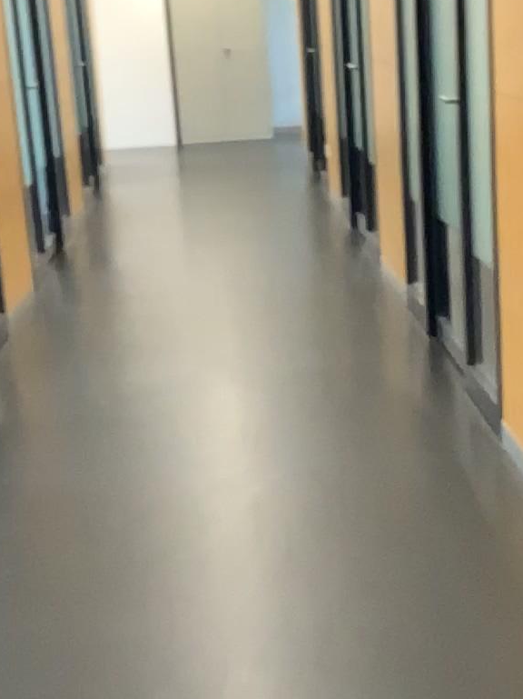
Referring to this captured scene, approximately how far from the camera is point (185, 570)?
3.66 m

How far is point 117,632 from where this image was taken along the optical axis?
332cm

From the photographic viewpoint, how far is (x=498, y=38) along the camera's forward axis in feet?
12.3

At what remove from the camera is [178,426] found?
4888 mm

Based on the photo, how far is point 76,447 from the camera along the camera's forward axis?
188 inches

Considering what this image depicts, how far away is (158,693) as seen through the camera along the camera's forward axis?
9.85ft

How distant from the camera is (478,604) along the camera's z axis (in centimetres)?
333

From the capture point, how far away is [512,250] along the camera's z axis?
3.85 m
